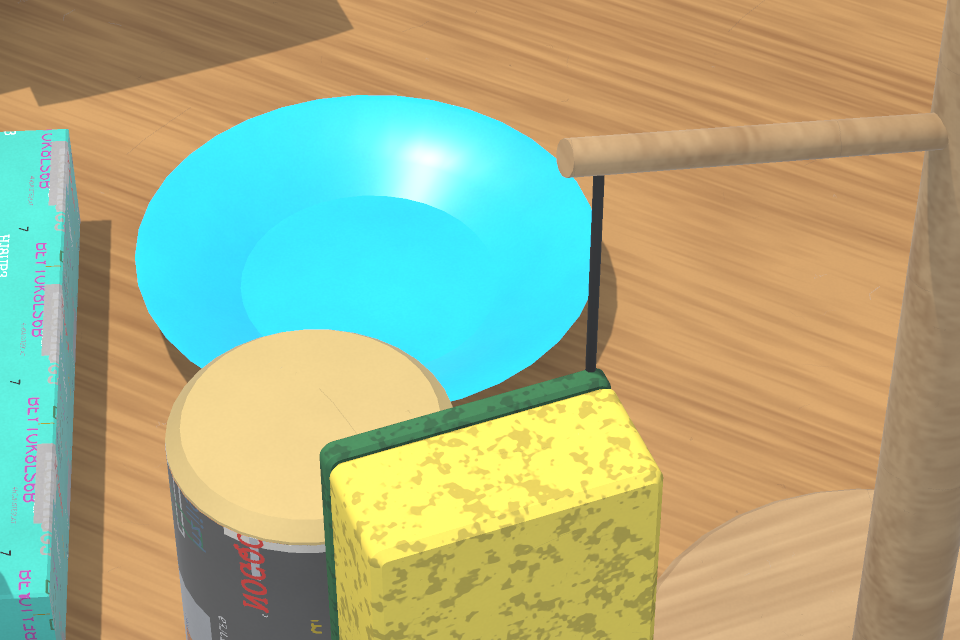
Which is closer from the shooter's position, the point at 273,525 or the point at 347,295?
the point at 273,525

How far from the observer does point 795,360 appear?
2.939 feet

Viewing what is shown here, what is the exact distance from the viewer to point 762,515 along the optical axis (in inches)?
32.74

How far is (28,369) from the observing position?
835 mm

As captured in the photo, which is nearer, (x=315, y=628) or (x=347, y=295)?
(x=315, y=628)

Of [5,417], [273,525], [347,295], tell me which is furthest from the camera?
[347,295]

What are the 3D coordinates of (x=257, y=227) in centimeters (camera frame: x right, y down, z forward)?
(-7.2, -3.0, 93.0)

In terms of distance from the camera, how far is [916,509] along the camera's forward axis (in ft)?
2.368

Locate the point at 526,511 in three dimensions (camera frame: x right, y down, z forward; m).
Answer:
(0.010, 0.042, 0.623)

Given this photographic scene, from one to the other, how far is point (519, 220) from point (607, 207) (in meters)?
0.036

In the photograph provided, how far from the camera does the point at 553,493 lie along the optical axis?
2.055 ft

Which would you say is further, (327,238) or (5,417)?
(327,238)

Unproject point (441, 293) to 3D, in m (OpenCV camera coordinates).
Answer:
(-0.012, -0.008, 0.911)

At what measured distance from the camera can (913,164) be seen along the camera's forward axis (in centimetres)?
96.1

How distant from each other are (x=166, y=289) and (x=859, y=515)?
0.226 meters

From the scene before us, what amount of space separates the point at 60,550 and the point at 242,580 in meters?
0.113

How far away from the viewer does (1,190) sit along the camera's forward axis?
890 millimetres

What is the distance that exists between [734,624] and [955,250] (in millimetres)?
180

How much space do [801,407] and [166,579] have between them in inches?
7.94

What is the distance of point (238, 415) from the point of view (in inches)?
28.63

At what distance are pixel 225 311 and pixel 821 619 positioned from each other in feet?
0.713

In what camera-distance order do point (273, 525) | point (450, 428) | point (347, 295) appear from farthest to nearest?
1. point (347, 295)
2. point (273, 525)
3. point (450, 428)

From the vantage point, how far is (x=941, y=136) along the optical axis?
0.638 m
